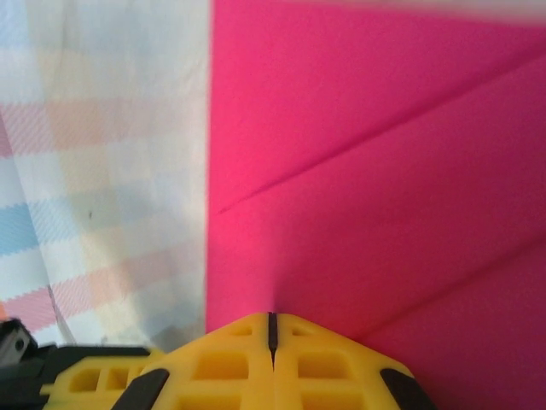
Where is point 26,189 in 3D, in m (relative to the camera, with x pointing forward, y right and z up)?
(0.513, -0.376, 0.026)

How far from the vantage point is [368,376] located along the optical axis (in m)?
0.060

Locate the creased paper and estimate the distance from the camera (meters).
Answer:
(384, 171), 0.059 meters

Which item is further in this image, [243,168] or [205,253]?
[205,253]

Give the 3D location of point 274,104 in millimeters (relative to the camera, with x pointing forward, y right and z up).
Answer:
(75, 1, 23)

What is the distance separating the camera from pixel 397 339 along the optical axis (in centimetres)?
6.6

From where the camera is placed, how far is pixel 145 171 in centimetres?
14.1

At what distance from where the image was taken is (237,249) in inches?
4.02

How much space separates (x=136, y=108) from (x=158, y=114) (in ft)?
0.062

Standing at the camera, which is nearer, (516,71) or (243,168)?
(516,71)

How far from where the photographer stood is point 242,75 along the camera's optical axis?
3.17 inches

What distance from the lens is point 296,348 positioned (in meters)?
0.071

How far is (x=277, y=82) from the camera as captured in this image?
0.073 m

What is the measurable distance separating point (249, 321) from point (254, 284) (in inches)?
0.68

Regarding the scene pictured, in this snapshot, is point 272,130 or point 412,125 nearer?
point 412,125

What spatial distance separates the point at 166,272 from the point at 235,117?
91mm

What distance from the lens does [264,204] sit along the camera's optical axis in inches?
3.42

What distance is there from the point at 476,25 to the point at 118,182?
166 mm
